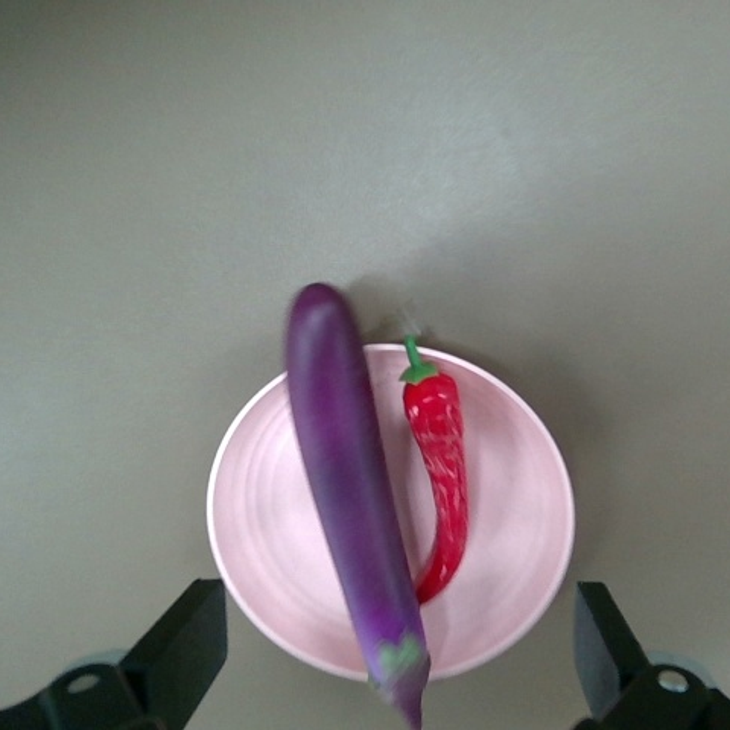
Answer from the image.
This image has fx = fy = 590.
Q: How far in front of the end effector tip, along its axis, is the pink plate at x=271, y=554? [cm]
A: 15.8 cm
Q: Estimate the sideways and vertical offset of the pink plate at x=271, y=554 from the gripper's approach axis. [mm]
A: left 84 mm, down 54 mm
